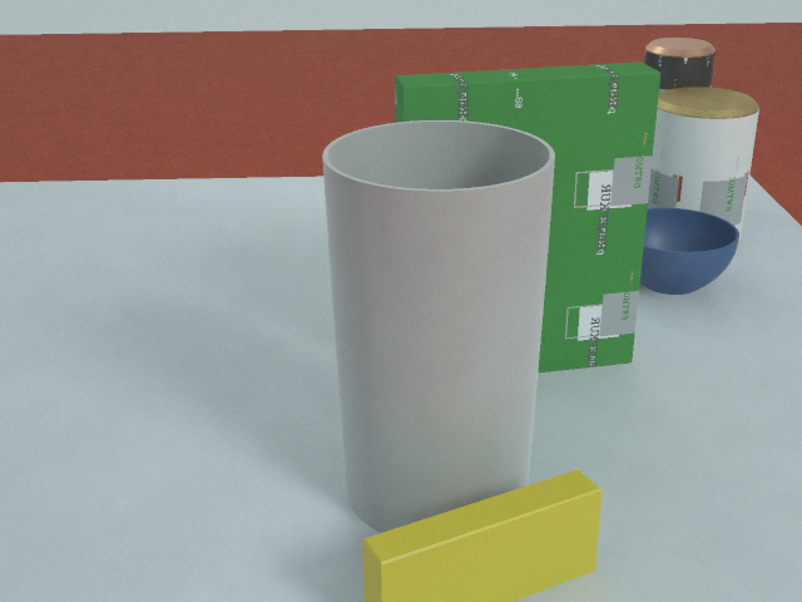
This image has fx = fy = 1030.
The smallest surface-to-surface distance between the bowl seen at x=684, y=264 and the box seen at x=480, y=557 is 26.4 cm.
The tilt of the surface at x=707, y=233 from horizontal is 74 degrees.
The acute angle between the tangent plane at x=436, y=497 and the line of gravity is 2 degrees.
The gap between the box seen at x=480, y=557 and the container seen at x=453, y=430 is 2.4 cm.
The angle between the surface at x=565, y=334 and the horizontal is 90 degrees.
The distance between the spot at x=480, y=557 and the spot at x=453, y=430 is 5.5 cm.
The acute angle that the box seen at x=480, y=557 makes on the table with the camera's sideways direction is 27 degrees.
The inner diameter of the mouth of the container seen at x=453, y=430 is 9.3 cm.
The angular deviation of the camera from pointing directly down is 64 degrees.
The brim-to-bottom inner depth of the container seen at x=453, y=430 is 16.5 cm.
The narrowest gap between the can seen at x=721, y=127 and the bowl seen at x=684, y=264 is 0.7 cm.
